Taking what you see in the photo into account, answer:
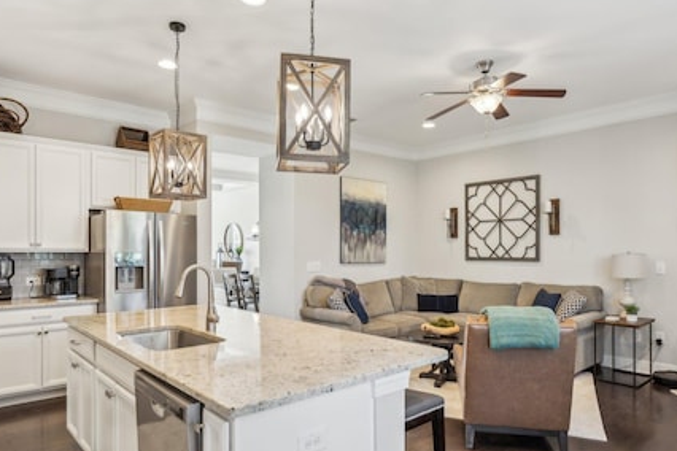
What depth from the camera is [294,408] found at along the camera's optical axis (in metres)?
1.54

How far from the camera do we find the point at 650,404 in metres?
3.88

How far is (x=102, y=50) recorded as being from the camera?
3760 millimetres

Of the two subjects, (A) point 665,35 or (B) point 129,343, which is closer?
(B) point 129,343

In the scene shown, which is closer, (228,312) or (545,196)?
(228,312)

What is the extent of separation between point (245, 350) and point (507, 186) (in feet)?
16.1

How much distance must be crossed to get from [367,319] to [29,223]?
353 centimetres

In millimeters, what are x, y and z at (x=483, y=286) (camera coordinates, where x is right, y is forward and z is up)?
(1948, 6088, -826)

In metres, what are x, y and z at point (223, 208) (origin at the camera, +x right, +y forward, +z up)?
(-2.61, 10.80, 0.35)

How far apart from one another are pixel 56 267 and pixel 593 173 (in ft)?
19.3

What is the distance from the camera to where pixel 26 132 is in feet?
15.0

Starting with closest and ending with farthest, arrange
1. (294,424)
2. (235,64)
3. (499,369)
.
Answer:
1. (294,424)
2. (499,369)
3. (235,64)

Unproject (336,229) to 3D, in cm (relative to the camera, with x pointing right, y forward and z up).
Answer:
(-2, 620, -7)

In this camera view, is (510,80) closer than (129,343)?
No

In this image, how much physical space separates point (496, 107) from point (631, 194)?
2336 mm

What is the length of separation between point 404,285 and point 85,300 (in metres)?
4.03

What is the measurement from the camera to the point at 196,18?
3258 millimetres

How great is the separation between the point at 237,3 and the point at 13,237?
2939 mm

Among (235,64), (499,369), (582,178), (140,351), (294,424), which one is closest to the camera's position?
(294,424)

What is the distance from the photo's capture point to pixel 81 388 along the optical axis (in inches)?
112

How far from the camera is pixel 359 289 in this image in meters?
6.09

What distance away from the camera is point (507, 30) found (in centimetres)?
338

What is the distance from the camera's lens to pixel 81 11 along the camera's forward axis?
3.20 m
